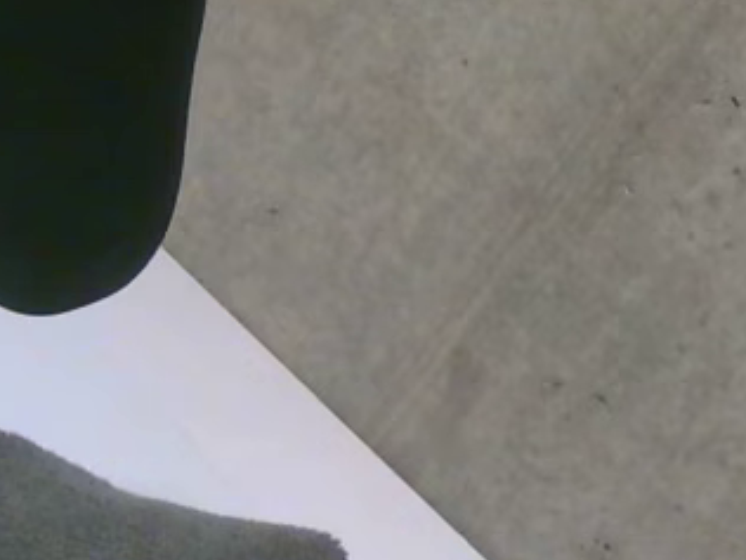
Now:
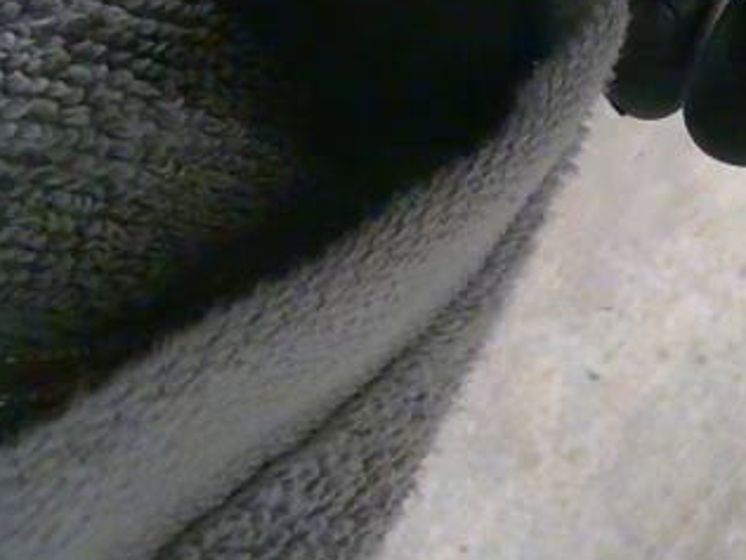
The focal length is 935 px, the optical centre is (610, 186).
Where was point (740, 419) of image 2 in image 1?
out of view
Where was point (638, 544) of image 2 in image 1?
[624, 55]
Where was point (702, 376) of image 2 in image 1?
out of view
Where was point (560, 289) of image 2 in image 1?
out of view
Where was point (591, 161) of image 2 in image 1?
out of view
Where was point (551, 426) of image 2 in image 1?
out of view
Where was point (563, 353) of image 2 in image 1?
out of view
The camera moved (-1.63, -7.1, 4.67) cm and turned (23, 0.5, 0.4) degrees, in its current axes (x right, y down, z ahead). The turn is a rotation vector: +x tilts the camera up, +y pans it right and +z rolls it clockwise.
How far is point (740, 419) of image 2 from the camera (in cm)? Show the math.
Match in image 1: out of view, so can't triangulate
Depth ≈ 73.2 cm
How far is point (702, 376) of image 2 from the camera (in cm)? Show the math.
Match in image 1: out of view, so can't triangulate
Depth ≈ 75.4 cm
